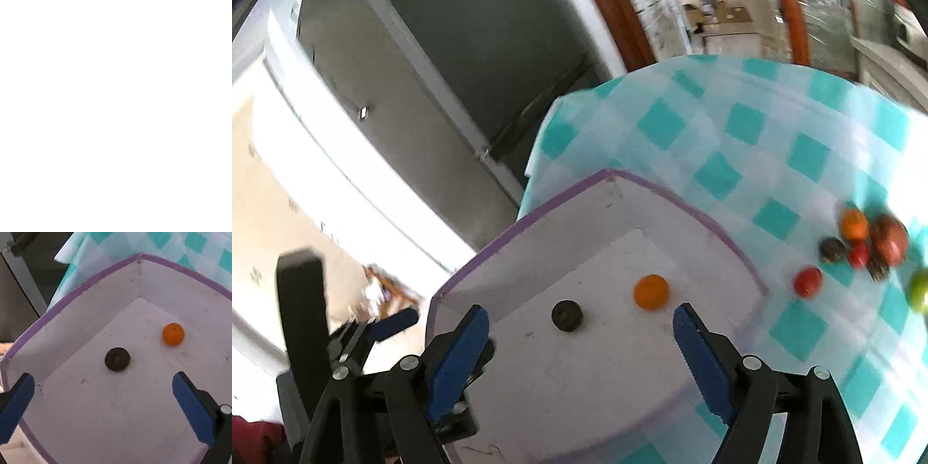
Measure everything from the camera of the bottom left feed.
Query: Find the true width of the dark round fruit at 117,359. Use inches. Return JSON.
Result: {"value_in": 1.6}
